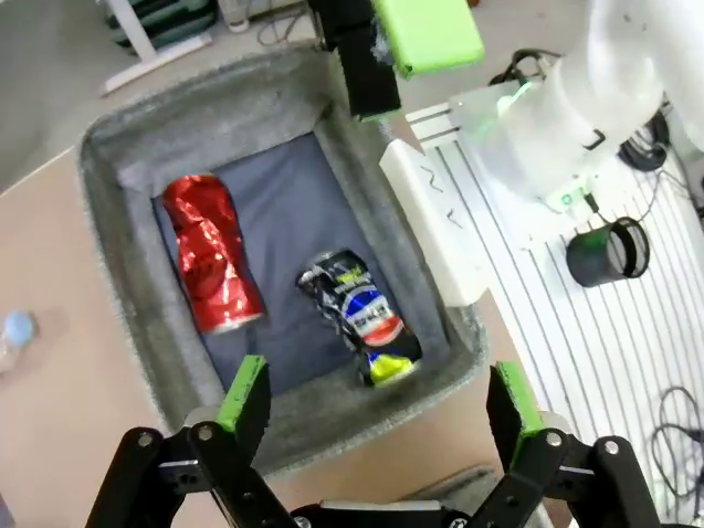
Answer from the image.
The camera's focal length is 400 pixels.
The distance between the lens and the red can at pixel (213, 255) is 29 cm.
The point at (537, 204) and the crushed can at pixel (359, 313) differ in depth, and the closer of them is the crushed can at pixel (359, 313).
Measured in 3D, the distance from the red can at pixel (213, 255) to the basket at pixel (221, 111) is 13 cm.
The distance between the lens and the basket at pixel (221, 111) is 32 cm.
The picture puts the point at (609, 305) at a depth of 51 cm.
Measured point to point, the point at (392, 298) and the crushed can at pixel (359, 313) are 6 cm apart.
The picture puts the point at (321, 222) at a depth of 35 cm.
